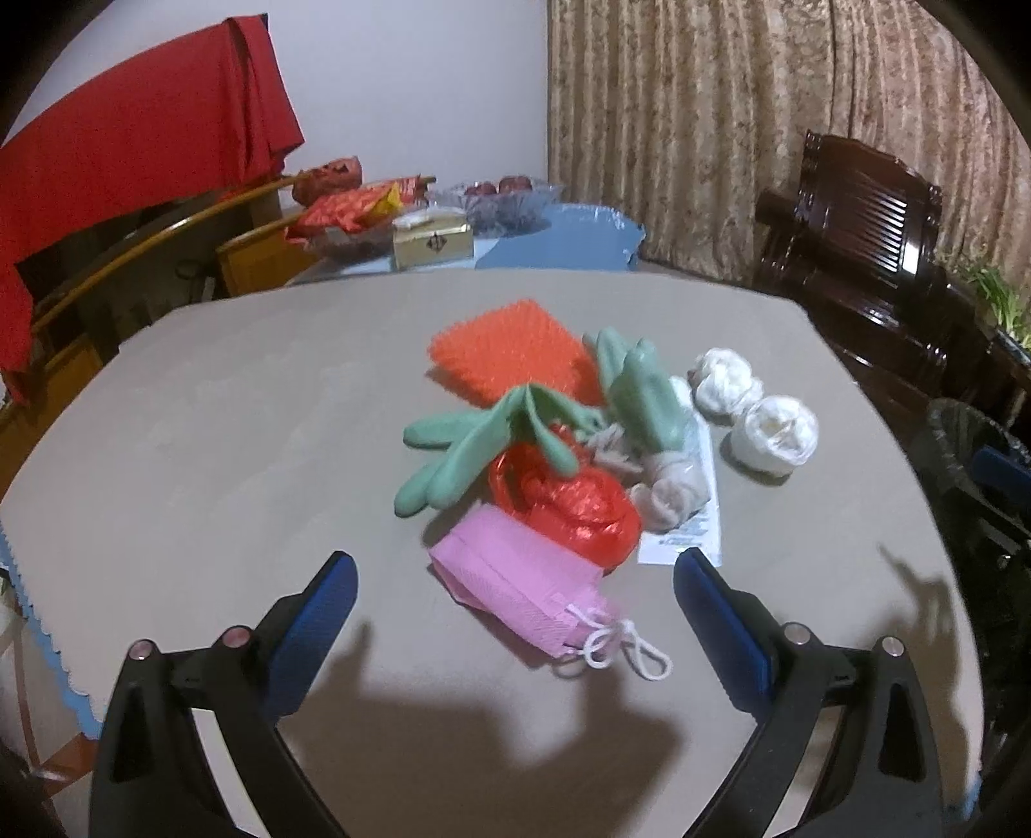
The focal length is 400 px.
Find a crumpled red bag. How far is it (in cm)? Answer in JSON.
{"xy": [568, 499], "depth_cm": 17.2}
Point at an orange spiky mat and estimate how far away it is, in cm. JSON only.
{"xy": [506, 351], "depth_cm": 29.6}
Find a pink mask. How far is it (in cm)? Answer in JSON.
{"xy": [515, 583], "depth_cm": 15.2}
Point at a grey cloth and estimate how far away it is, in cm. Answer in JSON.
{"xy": [225, 419], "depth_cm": 29.6}
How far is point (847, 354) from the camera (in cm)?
91.2
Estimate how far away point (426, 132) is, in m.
1.435
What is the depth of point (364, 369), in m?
0.337
